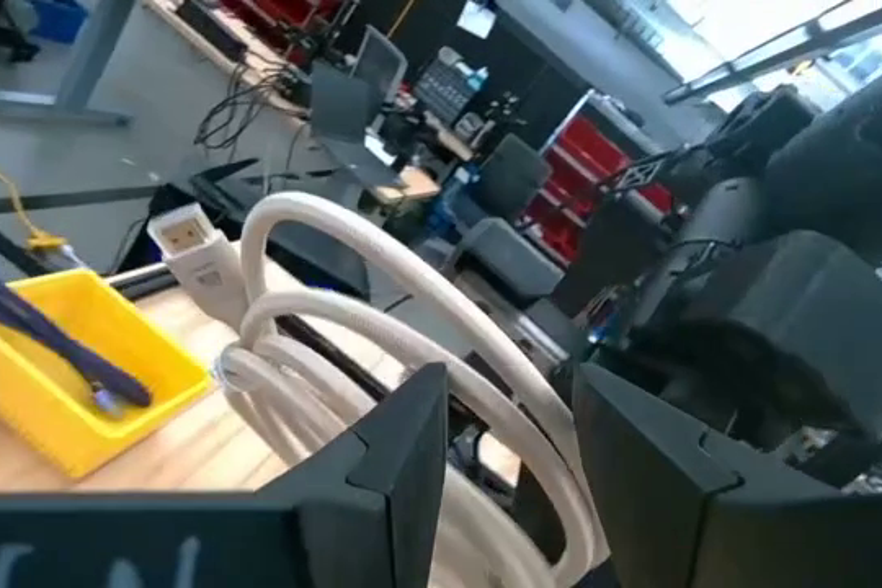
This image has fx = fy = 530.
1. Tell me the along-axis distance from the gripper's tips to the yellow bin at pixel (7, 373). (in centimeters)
Around 22.6 cm forward.
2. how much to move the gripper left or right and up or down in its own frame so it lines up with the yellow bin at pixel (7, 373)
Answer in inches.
It's 13.0 in left and 4.6 in down.
